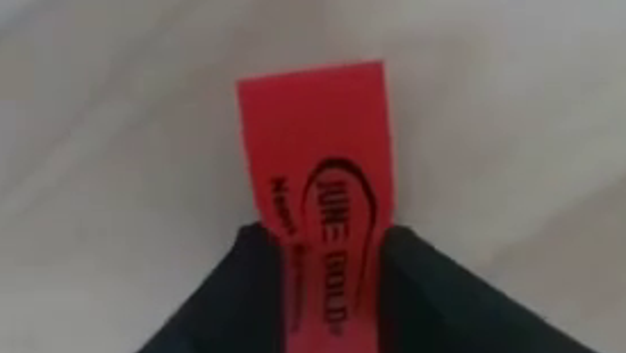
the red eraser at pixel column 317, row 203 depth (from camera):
3.8 in
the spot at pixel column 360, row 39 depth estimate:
3.7 in
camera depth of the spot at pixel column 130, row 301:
4.1 in
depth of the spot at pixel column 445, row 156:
3.9 in
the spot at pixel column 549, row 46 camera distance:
3.8 in
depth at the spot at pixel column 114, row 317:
4.1 in
